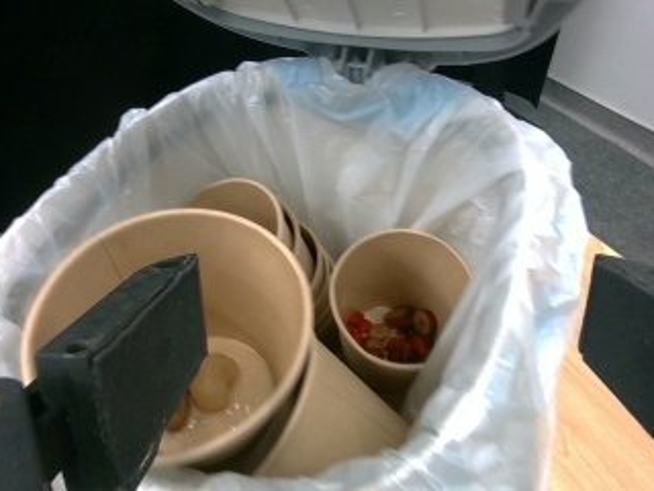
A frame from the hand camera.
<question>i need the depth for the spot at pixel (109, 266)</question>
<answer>Looks like 14.0 centimetres.</answer>
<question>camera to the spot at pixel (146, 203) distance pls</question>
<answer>It's about 22.6 centimetres away.</answer>
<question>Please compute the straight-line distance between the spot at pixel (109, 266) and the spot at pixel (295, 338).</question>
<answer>Looks like 6.1 centimetres.</answer>
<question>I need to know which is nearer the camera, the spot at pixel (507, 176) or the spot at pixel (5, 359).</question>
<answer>The spot at pixel (5, 359) is nearer the lens.</answer>
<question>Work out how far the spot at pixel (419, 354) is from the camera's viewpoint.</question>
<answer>About 25.5 centimetres.</answer>
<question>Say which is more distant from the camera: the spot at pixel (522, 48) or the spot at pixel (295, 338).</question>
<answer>The farther one is the spot at pixel (522, 48).</answer>
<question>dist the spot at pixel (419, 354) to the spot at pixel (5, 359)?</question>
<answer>Approximately 19.2 centimetres.</answer>
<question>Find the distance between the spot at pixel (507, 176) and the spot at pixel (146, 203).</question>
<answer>It's about 17.0 centimetres.</answer>
